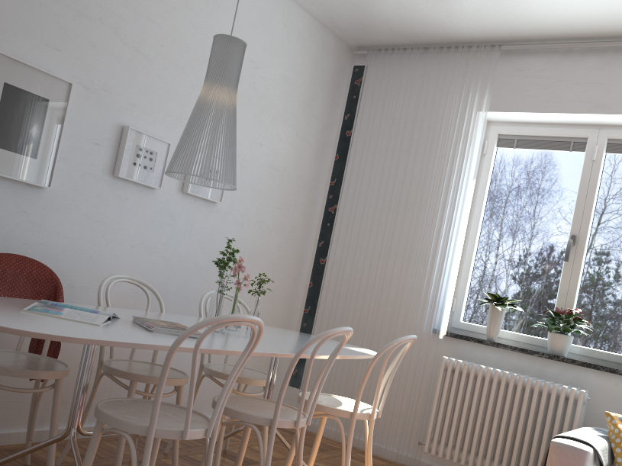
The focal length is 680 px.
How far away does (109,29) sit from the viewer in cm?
346

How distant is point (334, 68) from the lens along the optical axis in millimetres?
5148

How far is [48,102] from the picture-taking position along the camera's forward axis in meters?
3.18

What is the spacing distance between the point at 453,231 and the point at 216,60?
234 cm

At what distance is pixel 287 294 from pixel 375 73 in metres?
1.77

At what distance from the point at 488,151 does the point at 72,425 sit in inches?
136

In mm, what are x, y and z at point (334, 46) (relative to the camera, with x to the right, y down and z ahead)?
(175, -1387, 5113)

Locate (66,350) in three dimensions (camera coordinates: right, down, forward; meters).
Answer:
(-1.27, 0.61, 3.46)

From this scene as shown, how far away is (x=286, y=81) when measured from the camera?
15.4 feet

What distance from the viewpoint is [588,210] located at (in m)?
4.37

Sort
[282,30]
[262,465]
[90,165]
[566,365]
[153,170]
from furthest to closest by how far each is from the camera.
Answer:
[282,30], [566,365], [153,170], [90,165], [262,465]

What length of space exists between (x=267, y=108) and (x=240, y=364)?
103 inches

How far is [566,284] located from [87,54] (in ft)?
10.4

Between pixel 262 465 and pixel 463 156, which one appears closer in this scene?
pixel 262 465

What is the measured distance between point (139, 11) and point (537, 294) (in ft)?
9.84

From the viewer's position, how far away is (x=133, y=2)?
357 cm

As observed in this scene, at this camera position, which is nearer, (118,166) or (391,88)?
(118,166)

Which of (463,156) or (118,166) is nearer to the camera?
(118,166)

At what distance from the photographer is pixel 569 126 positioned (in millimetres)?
4546

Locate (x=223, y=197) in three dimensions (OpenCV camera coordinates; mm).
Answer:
(-548, -218, 4236)

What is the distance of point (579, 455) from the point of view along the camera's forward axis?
2.90 metres

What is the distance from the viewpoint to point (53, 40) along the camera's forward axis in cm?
322

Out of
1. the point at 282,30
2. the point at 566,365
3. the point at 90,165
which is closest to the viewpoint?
the point at 90,165
